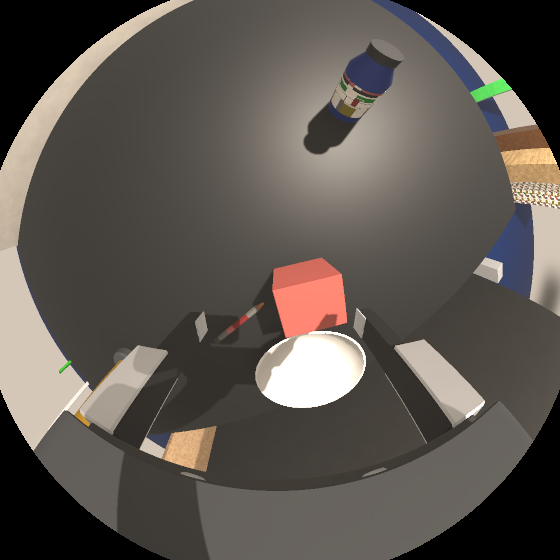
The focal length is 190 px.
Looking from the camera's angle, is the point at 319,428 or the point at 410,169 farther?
the point at 319,428

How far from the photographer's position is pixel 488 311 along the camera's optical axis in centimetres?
34.5

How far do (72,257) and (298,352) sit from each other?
1.544 feet

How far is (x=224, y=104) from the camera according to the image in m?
0.155

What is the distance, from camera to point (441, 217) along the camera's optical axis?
200 mm

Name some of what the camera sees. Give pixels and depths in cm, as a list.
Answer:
- bowl [310, 369]: 26.6 cm
- bottle [359, 94]: 10.5 cm
- block [309, 297]: 15.3 cm
- pencil [239, 322]: 23.4 cm

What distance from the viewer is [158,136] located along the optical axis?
162 millimetres

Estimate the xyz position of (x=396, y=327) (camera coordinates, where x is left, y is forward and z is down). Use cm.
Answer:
(-18.6, 25.2, 7.6)

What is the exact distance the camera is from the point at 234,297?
23.2 centimetres

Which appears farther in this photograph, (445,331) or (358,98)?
(445,331)

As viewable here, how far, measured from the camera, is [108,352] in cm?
27.1

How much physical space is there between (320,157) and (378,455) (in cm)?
65.2

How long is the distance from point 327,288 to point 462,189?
31.9 cm

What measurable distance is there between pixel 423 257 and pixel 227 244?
274mm

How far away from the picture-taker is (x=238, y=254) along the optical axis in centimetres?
21.6

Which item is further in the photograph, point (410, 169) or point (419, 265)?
point (419, 265)

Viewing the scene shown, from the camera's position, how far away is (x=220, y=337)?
24.1 centimetres

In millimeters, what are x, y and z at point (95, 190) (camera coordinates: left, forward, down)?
(306, 175, -148)
